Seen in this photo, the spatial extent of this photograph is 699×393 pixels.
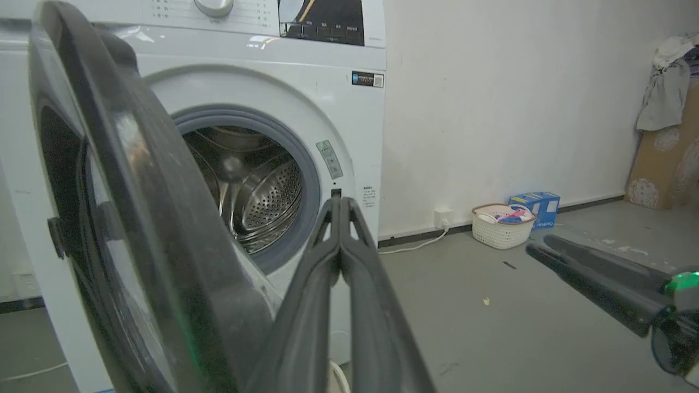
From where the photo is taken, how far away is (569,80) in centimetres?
142.7

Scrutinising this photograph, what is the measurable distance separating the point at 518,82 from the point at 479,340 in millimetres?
1209

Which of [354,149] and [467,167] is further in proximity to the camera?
[467,167]

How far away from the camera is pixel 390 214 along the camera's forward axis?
1.26 metres

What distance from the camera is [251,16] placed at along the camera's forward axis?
414 millimetres

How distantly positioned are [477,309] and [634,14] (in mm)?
2043

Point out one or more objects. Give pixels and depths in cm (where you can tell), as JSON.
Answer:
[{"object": "blue box", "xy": [538, 204], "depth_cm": 147.8}, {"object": "door", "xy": [148, 207]}]

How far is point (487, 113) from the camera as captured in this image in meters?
1.30

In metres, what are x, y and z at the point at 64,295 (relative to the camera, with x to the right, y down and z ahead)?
(-0.460, 0.173, 0.409)

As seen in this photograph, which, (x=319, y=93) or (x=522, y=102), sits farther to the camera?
(x=522, y=102)

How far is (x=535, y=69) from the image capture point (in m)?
1.32

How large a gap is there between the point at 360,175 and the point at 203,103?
0.31 m

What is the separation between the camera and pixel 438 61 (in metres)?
1.14

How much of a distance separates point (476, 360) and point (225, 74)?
930mm

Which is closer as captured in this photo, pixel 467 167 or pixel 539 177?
pixel 467 167

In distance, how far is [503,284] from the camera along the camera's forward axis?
1.08 metres

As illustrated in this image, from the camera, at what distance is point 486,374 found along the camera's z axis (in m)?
0.69

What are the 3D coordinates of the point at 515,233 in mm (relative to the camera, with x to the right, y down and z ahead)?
(849, 224, 1324)
